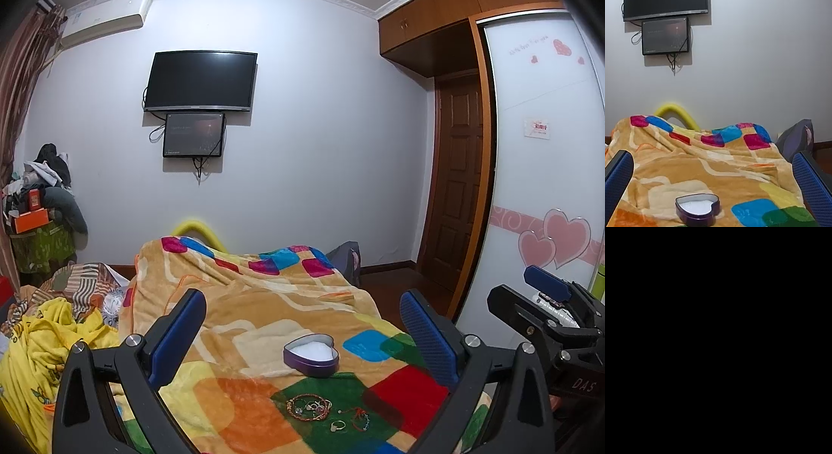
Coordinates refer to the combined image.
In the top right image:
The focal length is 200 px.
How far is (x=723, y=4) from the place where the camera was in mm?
1453

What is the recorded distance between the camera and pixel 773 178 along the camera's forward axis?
25.59 inches

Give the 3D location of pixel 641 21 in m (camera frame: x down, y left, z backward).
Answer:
(-0.750, 0.631, -1.429)

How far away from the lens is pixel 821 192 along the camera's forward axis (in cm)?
8.5

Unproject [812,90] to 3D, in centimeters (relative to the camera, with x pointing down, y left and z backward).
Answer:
(-19.9, -86.5, -167.0)

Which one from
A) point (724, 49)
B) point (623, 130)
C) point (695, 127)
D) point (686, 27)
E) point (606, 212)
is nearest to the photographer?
point (606, 212)

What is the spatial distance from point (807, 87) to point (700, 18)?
1112 mm

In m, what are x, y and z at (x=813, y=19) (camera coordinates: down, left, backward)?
(-0.823, -0.862, -1.489)

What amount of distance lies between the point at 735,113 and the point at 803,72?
711mm

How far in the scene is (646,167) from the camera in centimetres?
58.6

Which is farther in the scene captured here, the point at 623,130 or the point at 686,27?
the point at 686,27

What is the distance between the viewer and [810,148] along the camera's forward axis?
4.910 feet

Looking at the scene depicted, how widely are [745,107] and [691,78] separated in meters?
0.520

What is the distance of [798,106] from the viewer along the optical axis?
5.605ft

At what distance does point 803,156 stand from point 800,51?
1.698m

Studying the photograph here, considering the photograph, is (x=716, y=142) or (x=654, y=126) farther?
(x=716, y=142)

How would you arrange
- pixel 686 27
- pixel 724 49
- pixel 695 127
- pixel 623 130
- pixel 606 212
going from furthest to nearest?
pixel 695 127 → pixel 724 49 → pixel 686 27 → pixel 623 130 → pixel 606 212

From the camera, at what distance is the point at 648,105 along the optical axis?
5.493ft

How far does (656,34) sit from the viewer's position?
4.721ft

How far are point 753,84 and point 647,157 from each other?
1.165 m

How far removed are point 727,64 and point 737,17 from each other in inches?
15.82

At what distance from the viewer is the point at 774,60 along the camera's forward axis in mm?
1589
